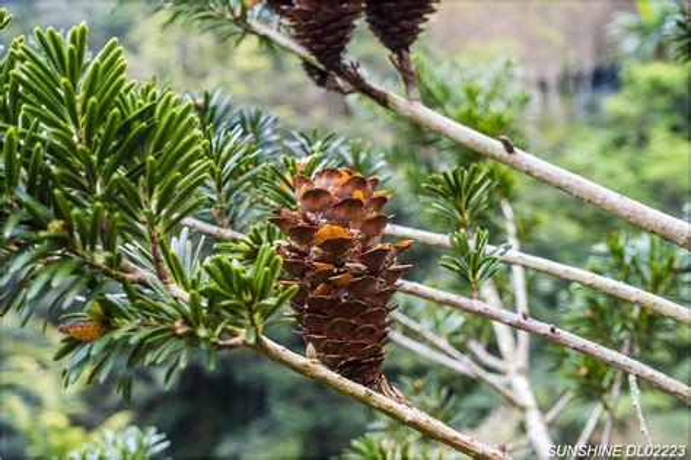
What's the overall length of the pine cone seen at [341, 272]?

about 3.7 inches

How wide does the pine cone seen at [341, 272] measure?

about 2.1 inches

